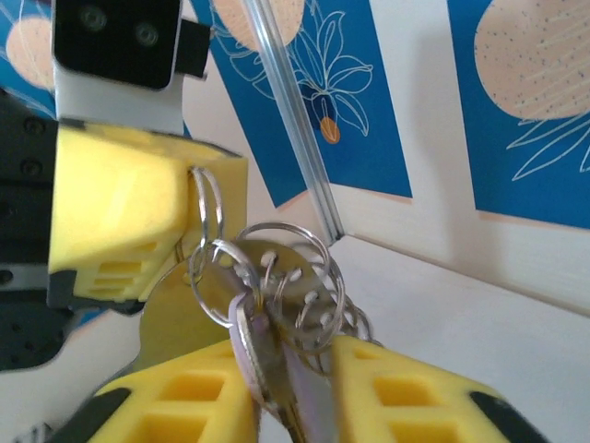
### Point to any keys.
[253, 355]

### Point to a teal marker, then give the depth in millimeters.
I don't see any teal marker in this image.

